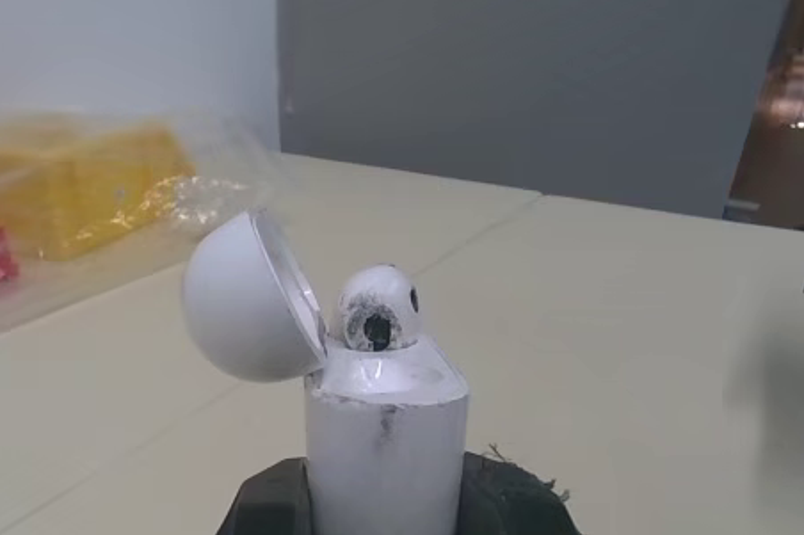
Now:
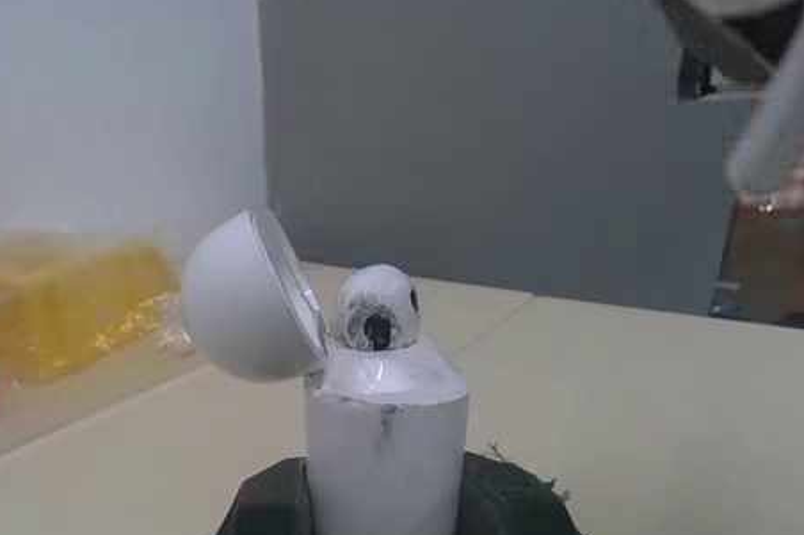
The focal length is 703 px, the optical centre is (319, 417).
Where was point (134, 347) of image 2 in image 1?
[151, 226]
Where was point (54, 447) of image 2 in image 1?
[80, 312]
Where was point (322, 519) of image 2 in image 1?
on the gripper
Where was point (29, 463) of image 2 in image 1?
[58, 325]
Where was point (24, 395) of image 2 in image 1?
[48, 266]
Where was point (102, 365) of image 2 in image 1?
[121, 242]
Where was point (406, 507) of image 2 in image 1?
moved
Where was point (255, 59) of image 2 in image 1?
out of view
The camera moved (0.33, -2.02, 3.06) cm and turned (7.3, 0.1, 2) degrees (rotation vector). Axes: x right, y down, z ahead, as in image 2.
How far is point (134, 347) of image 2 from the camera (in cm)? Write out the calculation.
Match in image 1: (151, 226)
Lens distortion: small
Without the rotation = (151, 226) rotated by (-7.3, -0.1, -2) degrees = (149, 325)
Parallax in y = 325 - 347 = -22 px
Pixels from centre = 325 - 417 = -92 px
Depth = (focal length * move down - pixels from centre * move ahead) / parallax = (703 * (-2.02) - (-92) * 3.06) / (-22) = (-1420.06 - (-281.52)) / (-22) = -1138.54 / (-22) = 51.8 cm
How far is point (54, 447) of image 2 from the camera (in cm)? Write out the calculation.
Match in image 1: (80, 312)
Lens distortion: small
Without the rotation = (80, 312) rotated by (-7.3, -0.1, -2) degrees = (79, 411)
Parallax in y = 411 - 447 = -36 px
Pixels from centre = 411 - 417 = -6 px
Depth = (focal length * move down - pixels from centre * move ahead) / parallax = (703 * (-2.02) - (-6) * 3.06) / (-36) = (-1420.06 - (-18.36)) / (-36) = -1401.7 / (-36) = 38.9 cm
